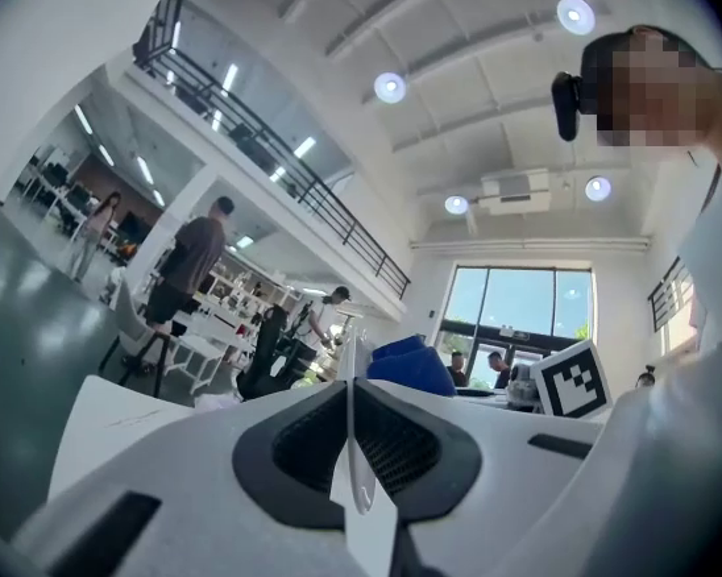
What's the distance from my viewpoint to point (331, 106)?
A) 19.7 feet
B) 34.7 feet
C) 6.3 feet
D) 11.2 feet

D) 11.2 feet

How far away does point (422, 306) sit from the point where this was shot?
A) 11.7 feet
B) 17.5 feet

B) 17.5 feet

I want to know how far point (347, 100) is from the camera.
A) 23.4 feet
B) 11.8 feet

B) 11.8 feet

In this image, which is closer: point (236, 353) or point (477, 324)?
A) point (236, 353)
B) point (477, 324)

A) point (236, 353)

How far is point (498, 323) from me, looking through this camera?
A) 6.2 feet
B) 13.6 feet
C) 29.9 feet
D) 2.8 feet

B) 13.6 feet

